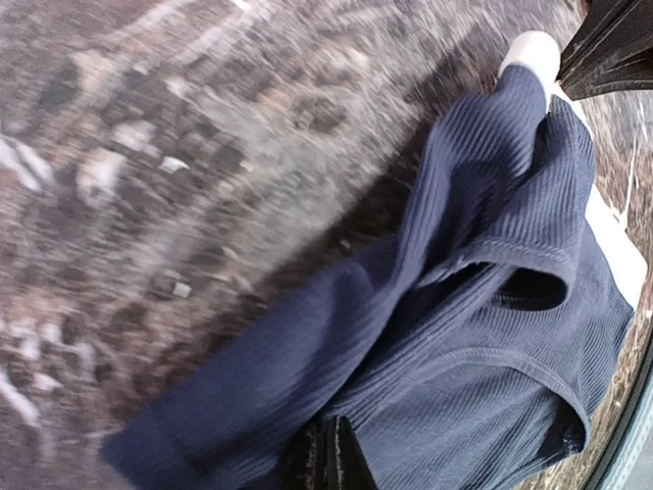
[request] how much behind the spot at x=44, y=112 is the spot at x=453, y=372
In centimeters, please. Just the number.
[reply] 2.9
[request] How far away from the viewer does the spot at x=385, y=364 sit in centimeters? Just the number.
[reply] 8.9
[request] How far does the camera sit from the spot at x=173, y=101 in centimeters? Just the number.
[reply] 9.2
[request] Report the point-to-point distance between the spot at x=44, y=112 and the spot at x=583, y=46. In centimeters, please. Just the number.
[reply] 21.1
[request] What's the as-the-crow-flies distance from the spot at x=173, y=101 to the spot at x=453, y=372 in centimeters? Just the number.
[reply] 12.4
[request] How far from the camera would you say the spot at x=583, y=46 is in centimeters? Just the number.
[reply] 10.8
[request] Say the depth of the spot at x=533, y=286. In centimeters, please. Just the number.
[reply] 10.7
